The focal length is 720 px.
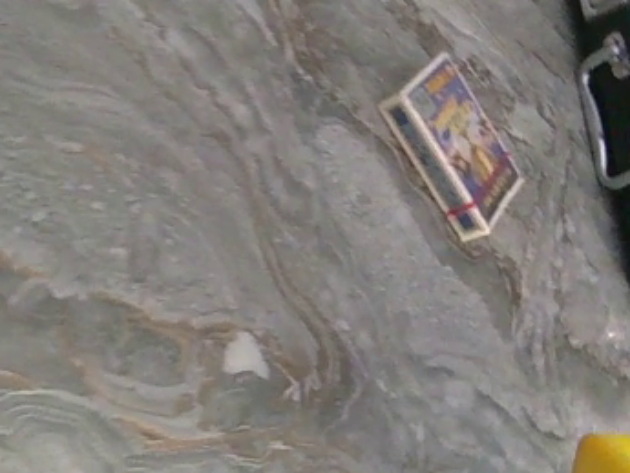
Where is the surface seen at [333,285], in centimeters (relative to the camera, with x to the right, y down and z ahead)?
(0.8, 2.2, 32.5)

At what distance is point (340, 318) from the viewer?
32.4cm

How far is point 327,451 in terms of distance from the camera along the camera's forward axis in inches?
11.81

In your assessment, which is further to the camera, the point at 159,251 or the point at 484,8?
the point at 484,8

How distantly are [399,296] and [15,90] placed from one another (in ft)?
0.656

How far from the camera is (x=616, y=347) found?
1.603ft

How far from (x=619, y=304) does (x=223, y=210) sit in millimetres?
330

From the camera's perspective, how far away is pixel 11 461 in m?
0.214

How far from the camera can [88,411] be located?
0.235 meters

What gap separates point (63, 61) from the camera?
10.19 inches

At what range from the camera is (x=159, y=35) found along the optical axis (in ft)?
0.960

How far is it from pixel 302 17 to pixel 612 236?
0.978ft

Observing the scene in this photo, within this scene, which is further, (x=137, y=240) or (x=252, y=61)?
(x=252, y=61)

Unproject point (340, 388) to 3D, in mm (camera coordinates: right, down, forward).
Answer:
(11, 65, 314)

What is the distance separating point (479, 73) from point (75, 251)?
30.5 cm

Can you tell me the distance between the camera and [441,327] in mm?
370

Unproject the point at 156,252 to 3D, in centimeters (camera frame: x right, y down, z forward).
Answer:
(-6.0, 0.6, 26.7)

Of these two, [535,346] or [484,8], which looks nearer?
[535,346]

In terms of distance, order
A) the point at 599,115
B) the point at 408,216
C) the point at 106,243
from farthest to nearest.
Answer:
the point at 599,115 → the point at 408,216 → the point at 106,243

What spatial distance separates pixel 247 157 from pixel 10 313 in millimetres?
124

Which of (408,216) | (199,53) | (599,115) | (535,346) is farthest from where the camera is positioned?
(599,115)

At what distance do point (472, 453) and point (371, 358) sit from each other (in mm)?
80

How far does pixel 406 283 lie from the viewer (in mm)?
360
